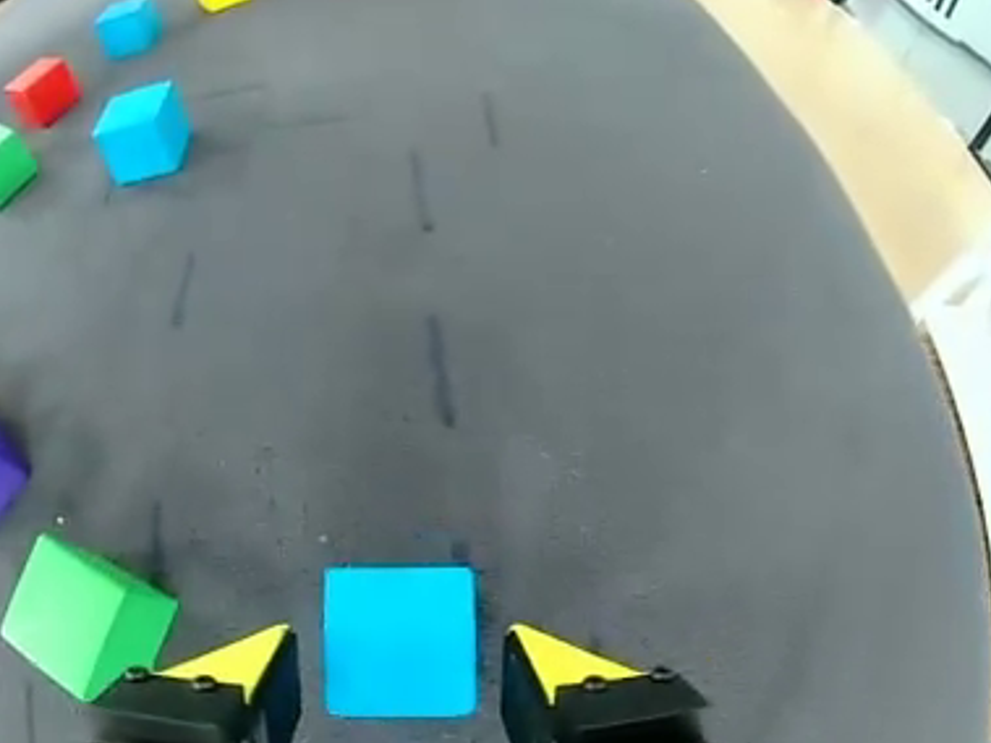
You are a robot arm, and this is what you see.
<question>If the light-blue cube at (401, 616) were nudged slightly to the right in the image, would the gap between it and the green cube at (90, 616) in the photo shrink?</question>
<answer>no</answer>
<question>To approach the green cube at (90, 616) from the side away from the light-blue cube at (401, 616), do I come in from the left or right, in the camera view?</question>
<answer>left</answer>
